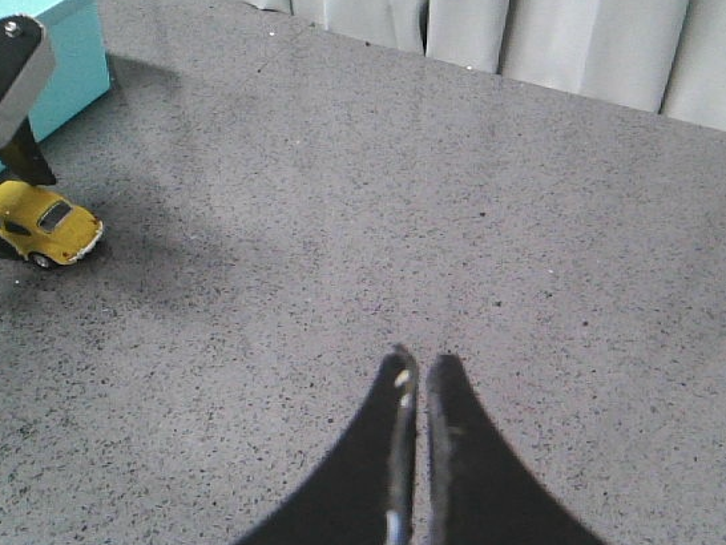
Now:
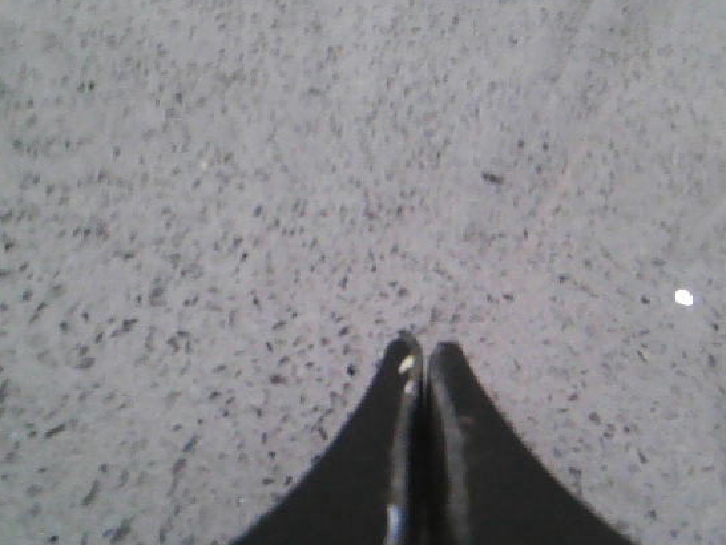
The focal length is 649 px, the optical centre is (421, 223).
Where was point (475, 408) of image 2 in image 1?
on the gripper
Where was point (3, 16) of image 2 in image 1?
hidden
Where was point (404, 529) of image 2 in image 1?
on the gripper
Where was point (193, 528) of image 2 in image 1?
out of view
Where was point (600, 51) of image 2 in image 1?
[642, 537]
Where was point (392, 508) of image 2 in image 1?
on the gripper
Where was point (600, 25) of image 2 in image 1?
[646, 508]
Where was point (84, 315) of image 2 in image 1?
out of view
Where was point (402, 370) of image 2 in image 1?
on the gripper
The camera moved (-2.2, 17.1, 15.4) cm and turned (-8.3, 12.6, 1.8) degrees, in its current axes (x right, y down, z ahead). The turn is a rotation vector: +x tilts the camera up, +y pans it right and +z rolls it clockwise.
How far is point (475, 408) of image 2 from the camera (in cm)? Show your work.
In image 1: it moves with the camera, so can't triangulate
Depth by eye ~ 9.3 cm
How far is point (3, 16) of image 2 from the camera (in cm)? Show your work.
In image 1: hidden, so can't triangulate
Depth by eye ~ 18.0 cm
